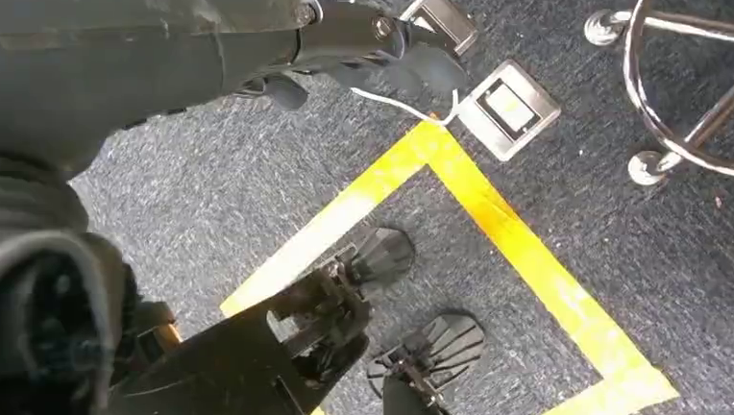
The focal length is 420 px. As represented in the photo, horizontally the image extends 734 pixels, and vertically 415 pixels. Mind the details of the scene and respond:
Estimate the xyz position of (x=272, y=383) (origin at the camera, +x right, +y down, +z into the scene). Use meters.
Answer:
(-0.069, 0.129, 0.301)

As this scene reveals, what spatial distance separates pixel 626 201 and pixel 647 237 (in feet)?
0.220

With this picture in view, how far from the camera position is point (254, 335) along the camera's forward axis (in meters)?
0.309

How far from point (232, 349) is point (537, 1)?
0.686 metres

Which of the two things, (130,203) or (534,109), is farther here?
(130,203)

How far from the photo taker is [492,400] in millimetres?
786

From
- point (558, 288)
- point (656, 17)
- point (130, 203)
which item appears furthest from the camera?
point (130, 203)

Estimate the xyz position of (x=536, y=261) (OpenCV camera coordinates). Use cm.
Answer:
(29.7, 9.5, 72.0)

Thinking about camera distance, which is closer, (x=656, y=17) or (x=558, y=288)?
(x=656, y=17)

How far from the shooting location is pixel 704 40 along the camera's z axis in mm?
605

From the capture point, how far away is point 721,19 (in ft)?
1.931

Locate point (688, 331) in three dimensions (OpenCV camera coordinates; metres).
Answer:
(0.522, 0.202, 0.661)

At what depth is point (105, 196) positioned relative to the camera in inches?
40.47

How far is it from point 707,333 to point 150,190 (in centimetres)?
113.3

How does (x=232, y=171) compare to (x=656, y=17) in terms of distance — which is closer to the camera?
(x=656, y=17)

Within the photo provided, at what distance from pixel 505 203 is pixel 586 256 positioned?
159 millimetres

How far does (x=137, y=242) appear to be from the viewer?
101.4cm

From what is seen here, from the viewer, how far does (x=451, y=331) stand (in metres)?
0.779

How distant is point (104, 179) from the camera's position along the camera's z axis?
1.022m

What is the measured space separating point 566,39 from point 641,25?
0.488 feet

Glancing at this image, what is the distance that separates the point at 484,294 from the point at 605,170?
0.964 feet

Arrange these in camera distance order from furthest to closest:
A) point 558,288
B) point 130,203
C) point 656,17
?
point 130,203 → point 558,288 → point 656,17

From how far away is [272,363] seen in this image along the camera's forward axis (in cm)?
30.8
